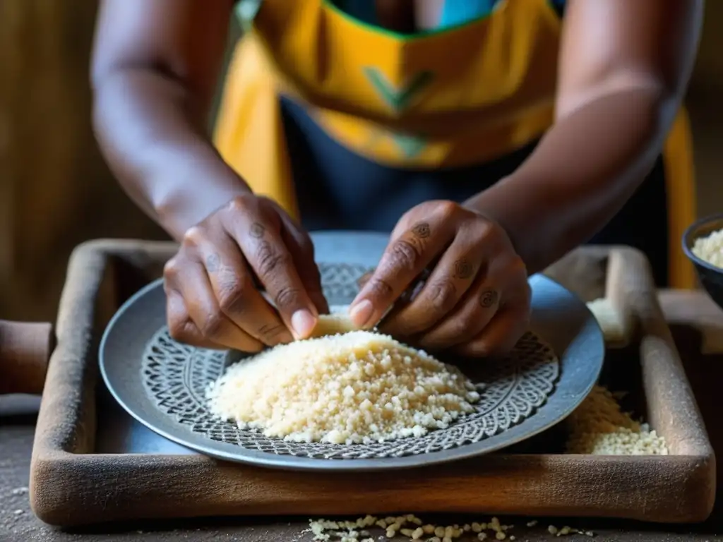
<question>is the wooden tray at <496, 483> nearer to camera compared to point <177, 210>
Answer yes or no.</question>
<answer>yes</answer>
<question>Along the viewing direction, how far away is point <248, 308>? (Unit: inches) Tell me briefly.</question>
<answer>About 42.0 inches.</answer>
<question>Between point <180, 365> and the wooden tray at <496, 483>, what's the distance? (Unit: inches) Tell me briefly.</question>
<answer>Somewhere around 11.1 inches.</answer>
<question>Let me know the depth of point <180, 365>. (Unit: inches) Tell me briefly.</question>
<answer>44.4 inches.</answer>
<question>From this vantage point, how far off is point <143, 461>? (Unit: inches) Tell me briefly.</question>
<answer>About 38.4 inches from the camera.</answer>
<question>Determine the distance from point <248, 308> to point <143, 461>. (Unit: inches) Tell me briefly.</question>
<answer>About 5.9 inches, straight-line.</answer>
